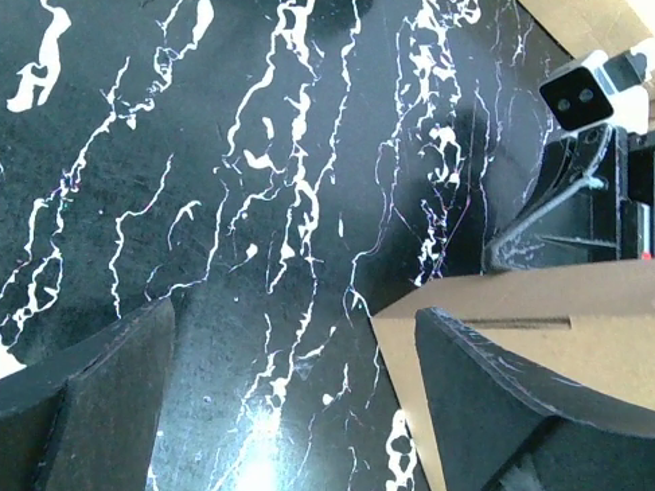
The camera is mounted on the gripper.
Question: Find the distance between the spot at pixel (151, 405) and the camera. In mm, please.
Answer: 125 mm from the camera.

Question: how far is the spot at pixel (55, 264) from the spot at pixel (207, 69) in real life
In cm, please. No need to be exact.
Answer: Somewhere around 12 cm.

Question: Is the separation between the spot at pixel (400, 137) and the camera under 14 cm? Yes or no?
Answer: No

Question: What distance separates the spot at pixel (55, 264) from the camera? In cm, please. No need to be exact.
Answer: About 21 cm.

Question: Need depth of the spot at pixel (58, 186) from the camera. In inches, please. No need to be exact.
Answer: Somewhere near 8 in.

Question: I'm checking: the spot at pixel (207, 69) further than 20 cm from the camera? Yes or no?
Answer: Yes

